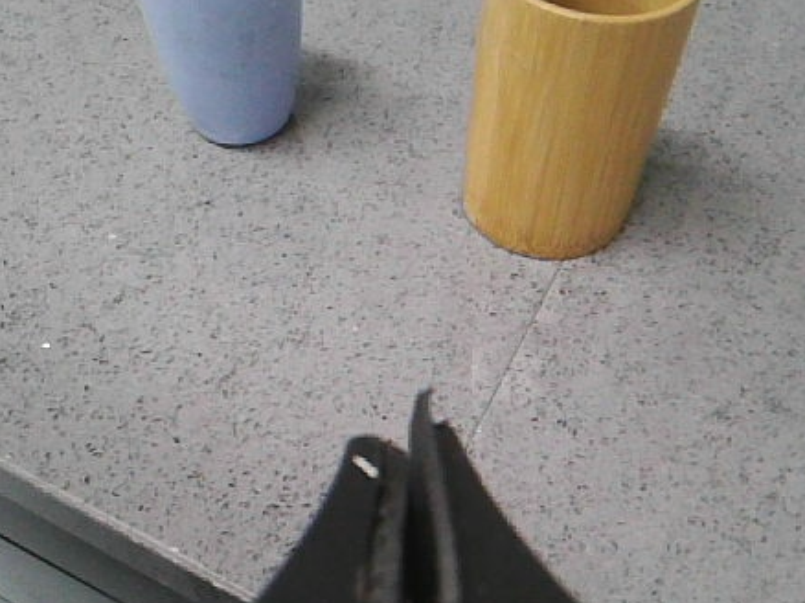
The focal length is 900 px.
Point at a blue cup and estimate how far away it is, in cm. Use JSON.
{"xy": [223, 22], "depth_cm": 39.3}
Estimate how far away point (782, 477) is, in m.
0.345
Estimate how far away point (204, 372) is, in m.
0.374
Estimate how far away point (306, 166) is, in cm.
45.5
